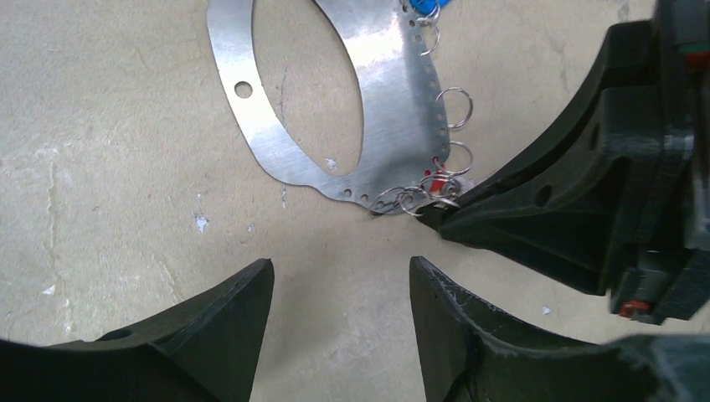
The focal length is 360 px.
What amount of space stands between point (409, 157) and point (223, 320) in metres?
0.145

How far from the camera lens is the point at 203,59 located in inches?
6.96

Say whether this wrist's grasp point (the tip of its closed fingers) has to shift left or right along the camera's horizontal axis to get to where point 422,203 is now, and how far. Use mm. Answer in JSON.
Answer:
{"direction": "right", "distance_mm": 42}

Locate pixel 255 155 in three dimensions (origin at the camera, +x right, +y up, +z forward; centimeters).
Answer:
(-5.2, 2.5, 18.0)

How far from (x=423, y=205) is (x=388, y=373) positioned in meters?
0.092

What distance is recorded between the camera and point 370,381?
0.186m

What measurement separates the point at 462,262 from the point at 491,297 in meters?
0.029

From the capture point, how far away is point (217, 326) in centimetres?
8.5

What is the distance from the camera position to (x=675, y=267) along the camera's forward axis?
0.110m

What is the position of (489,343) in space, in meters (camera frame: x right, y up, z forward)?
(0.023, -0.025, 0.065)

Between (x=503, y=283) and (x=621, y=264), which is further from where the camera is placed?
(x=503, y=283)

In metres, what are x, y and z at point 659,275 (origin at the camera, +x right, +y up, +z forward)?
(0.095, -0.022, 0.113)

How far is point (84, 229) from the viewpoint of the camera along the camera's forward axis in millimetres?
153

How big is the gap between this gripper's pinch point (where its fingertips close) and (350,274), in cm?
4.3

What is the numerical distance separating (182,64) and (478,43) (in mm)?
179

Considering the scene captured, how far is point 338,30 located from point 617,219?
6.53 inches

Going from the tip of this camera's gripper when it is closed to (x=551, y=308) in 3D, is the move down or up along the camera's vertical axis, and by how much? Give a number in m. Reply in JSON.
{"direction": "down", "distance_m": 0.042}

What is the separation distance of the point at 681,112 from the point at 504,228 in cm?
8.5

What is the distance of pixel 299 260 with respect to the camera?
181mm

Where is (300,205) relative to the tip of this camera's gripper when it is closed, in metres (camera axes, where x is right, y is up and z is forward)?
(-0.023, 0.024, 0.037)

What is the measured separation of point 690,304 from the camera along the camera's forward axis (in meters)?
0.115

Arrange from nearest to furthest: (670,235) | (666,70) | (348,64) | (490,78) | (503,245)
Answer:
(666,70)
(670,235)
(503,245)
(348,64)
(490,78)

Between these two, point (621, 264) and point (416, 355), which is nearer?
point (621, 264)

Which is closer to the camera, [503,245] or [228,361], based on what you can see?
[228,361]

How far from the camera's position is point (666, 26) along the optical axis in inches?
3.87

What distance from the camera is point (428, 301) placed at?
4.23 inches

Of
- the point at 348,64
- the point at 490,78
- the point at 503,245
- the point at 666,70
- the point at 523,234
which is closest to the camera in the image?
the point at 666,70
